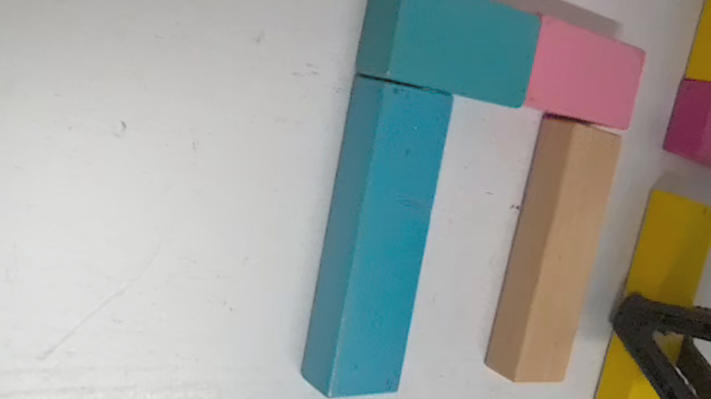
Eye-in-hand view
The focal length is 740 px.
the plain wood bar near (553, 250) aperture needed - 1.2 inches.
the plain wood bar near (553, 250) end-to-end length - 3.5 inches.
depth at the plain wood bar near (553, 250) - 10.4 inches.
